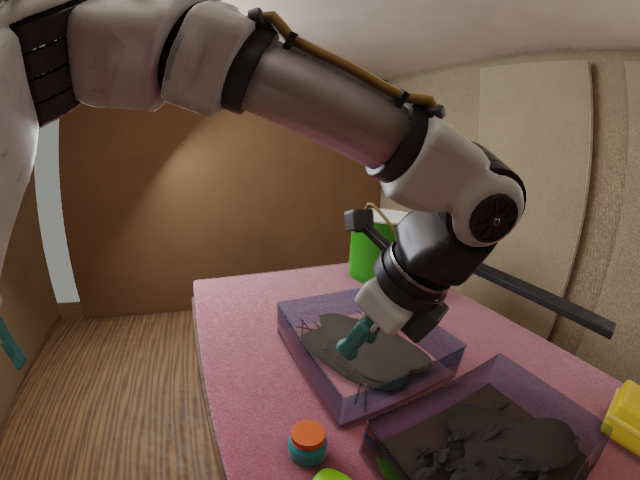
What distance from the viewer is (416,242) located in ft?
0.666

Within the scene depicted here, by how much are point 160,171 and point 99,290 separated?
47.79 inches

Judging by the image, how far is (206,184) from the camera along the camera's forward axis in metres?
2.235

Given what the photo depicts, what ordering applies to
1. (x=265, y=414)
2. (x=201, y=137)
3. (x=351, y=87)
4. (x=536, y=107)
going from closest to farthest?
(x=351, y=87), (x=265, y=414), (x=536, y=107), (x=201, y=137)

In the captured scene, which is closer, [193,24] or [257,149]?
[193,24]

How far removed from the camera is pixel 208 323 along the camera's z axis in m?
1.020

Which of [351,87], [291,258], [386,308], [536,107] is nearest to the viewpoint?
[351,87]

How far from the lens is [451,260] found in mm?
190

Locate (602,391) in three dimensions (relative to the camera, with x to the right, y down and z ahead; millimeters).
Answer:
(987, 529, 551)

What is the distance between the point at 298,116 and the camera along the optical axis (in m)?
0.140

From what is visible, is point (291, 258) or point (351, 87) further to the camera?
point (291, 258)

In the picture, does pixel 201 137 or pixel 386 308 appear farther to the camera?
pixel 201 137

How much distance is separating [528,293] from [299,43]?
1387mm

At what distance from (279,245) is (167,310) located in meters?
1.237

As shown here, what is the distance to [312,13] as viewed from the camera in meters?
1.329

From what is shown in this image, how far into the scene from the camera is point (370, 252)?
1.402 m

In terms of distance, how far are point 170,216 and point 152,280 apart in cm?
60.4

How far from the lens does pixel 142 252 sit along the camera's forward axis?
2.134 m

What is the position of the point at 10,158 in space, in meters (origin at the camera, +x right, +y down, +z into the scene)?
(-0.130, -0.034, 0.067)

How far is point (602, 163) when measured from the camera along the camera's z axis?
3.327ft

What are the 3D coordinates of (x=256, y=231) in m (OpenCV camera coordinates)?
(-0.569, -0.076, 2.539)

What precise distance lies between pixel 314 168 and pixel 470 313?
74.96 inches

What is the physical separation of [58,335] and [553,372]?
3274mm
